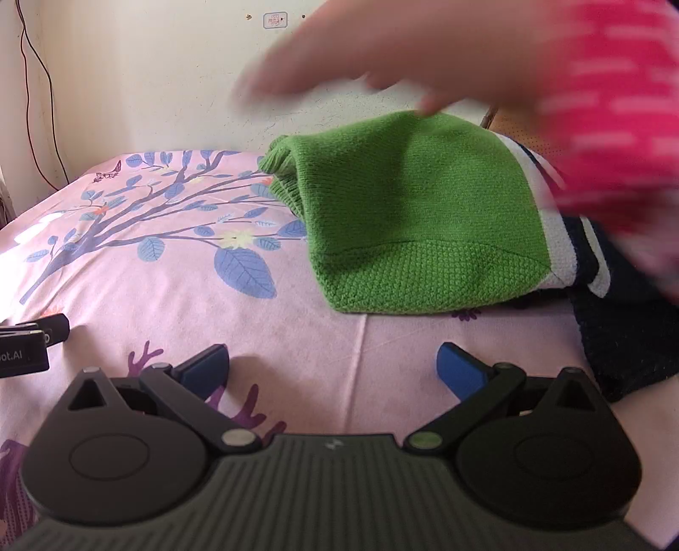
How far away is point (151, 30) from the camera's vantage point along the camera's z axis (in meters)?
0.33

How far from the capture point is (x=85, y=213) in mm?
311

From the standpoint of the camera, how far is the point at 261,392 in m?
0.13

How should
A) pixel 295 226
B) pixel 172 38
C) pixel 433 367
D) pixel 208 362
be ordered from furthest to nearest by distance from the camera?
pixel 172 38 → pixel 295 226 → pixel 433 367 → pixel 208 362

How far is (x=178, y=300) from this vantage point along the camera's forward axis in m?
0.18

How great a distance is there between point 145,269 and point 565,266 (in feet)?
0.93

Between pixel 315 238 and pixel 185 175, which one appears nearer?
pixel 315 238

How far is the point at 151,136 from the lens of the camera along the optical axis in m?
0.44

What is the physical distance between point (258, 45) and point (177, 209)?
259 millimetres

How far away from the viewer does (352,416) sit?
12.5 cm

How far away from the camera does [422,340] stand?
6.30 inches

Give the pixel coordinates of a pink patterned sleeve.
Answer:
[615,106]

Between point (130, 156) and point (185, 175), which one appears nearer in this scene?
point (185, 175)

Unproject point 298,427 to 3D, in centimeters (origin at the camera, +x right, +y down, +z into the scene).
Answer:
(-1.5, 6.7, 12.1)

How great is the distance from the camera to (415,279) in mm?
172

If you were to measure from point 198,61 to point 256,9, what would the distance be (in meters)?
0.12

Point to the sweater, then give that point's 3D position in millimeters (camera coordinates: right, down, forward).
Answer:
[420, 212], at (50, -34, 180)

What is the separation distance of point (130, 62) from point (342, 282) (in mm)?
531

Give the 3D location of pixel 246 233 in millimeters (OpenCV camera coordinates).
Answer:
(-73, -29, 253)
